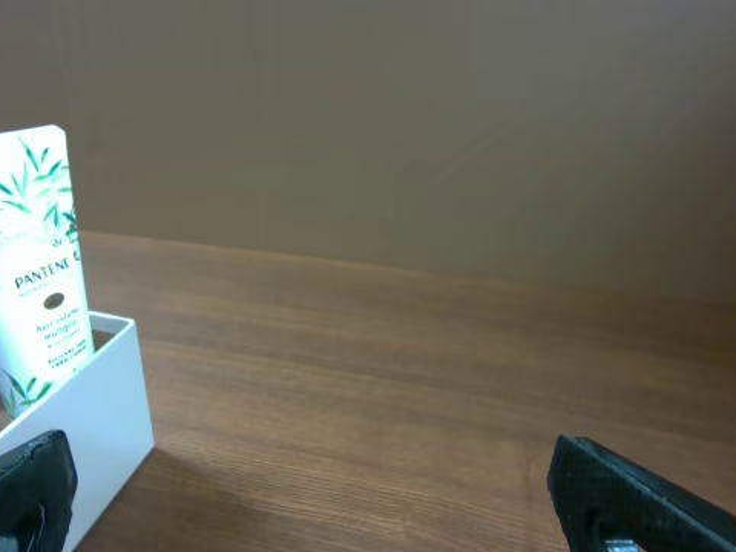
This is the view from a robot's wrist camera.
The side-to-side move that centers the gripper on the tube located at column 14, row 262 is 0.151 meters left.
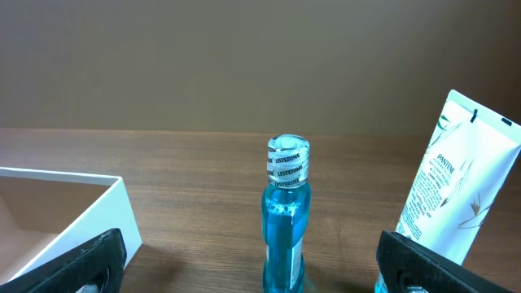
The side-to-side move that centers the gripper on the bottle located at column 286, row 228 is 0.021 meters right.
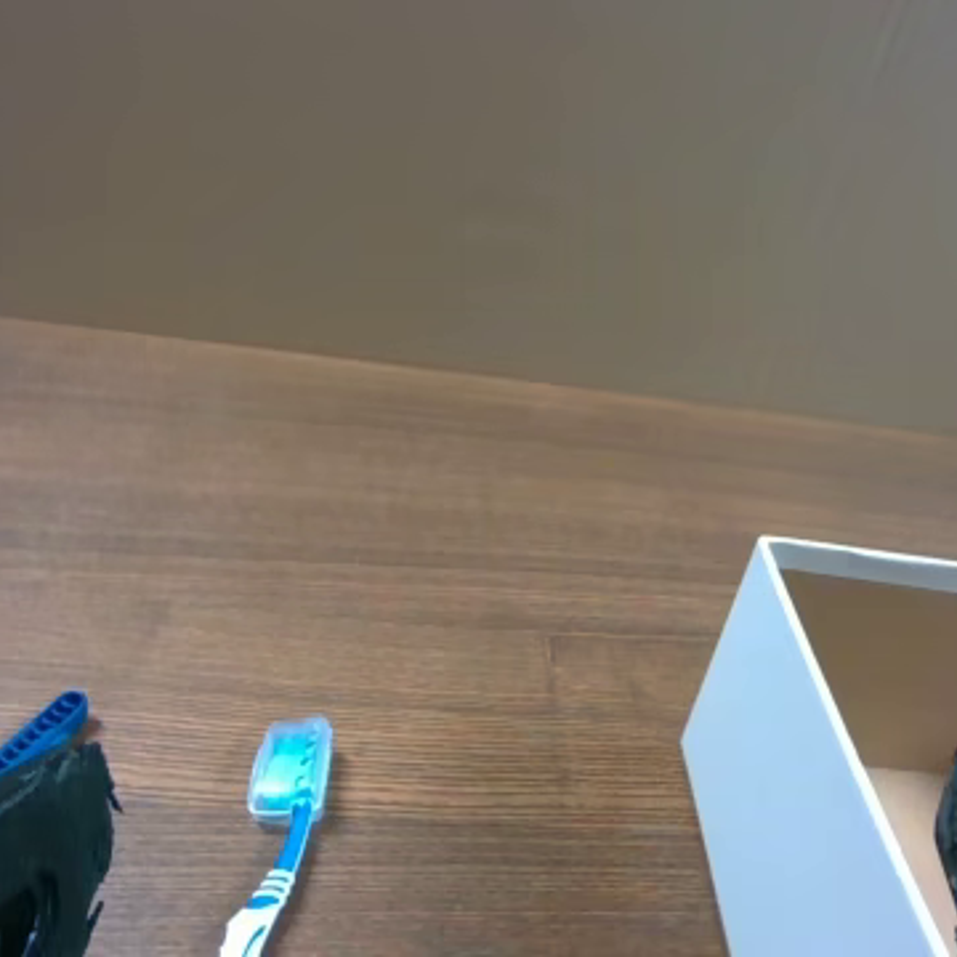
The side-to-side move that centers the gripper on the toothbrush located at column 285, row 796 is 0.078 meters left.
